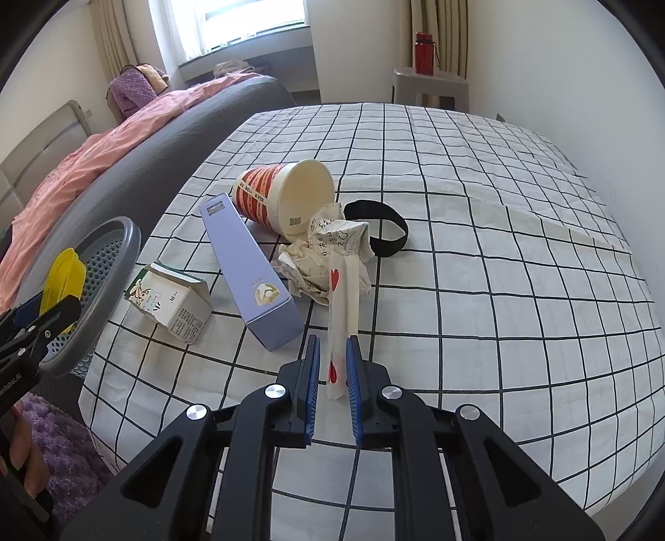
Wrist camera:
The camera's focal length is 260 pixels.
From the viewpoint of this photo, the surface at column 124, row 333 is 179 mm away.
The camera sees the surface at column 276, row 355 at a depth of 167 mm.
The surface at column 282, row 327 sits 155 mm from the camera.
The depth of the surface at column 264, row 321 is 141 mm.
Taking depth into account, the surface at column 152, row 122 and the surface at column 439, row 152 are 772 mm apart.
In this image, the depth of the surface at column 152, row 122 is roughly 508 mm.
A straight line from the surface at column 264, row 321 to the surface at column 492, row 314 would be 161 mm long.
